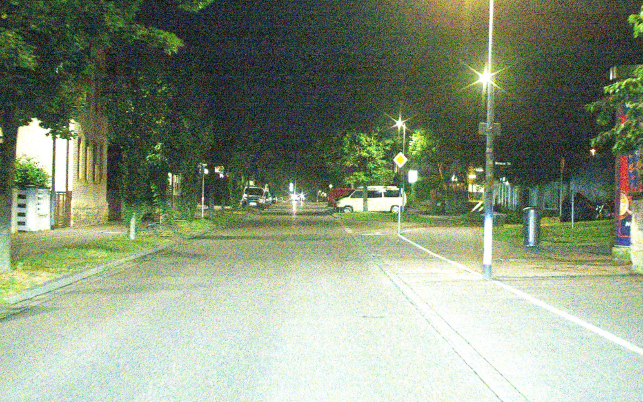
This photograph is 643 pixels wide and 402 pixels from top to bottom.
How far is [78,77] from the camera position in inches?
870

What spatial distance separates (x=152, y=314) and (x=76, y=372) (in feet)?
19.3

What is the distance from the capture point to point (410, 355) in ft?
44.2

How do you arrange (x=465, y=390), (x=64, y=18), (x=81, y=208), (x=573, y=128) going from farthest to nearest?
(x=573, y=128) > (x=81, y=208) > (x=64, y=18) > (x=465, y=390)

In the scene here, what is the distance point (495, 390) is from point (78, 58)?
12.9 metres

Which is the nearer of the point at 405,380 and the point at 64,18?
the point at 405,380

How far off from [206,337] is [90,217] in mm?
40118

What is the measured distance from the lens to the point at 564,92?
7253 centimetres

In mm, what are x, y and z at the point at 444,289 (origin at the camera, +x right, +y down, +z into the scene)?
(1915, 1374, 21727)

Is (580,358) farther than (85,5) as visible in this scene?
No

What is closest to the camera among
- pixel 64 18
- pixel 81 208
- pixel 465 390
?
pixel 465 390

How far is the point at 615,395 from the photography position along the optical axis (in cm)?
1046

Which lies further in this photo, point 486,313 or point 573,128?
point 573,128

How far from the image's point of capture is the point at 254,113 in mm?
69532

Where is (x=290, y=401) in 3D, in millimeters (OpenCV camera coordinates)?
(-230, 1474, 10345)

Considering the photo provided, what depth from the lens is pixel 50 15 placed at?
70.1ft

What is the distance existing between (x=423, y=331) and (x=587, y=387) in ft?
16.4

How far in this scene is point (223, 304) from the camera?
1956cm

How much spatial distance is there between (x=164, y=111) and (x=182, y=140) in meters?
1.28

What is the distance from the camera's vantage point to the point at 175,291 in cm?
2218

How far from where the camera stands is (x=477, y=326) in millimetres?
15898

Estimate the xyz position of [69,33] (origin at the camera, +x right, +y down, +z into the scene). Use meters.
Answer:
(-3.91, -2.58, 21.74)

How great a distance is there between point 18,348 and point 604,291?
33.1 feet
